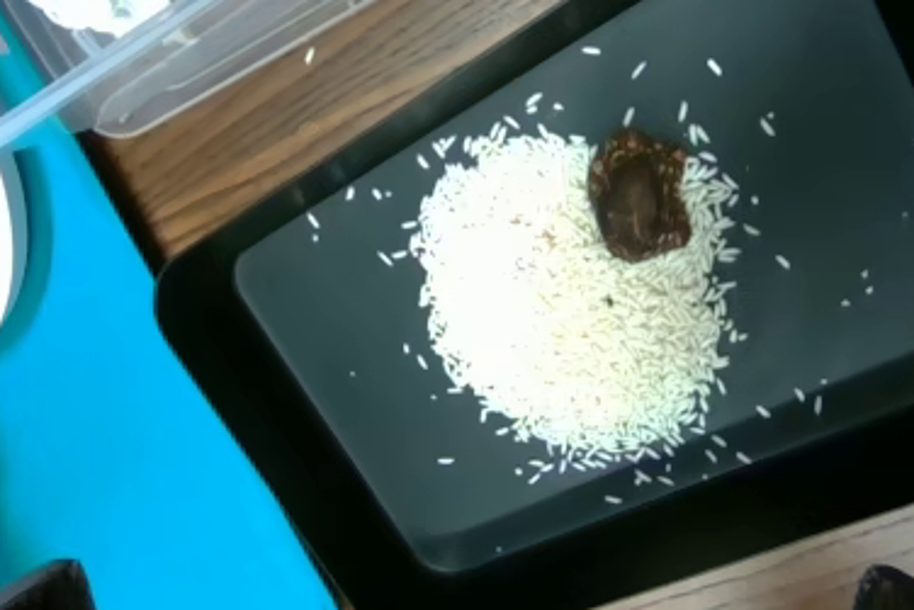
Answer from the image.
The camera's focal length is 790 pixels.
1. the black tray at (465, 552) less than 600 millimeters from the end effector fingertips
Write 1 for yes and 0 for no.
1
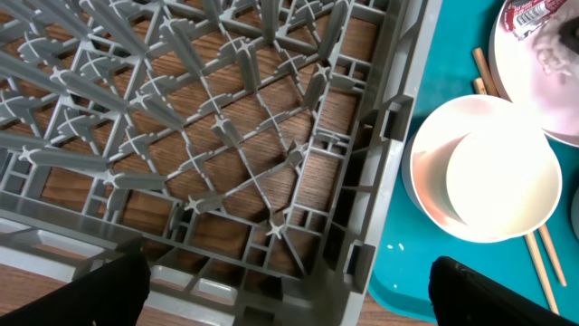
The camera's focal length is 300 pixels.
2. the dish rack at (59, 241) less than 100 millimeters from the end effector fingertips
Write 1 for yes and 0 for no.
0
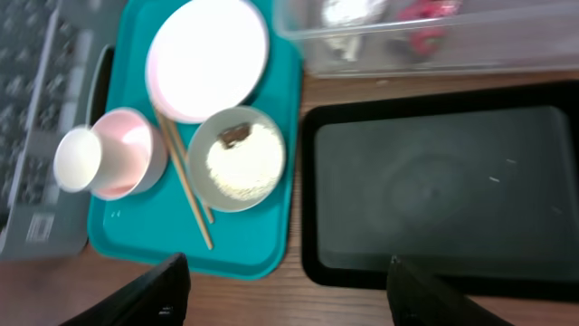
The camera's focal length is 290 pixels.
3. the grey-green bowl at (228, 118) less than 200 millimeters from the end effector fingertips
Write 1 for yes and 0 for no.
0
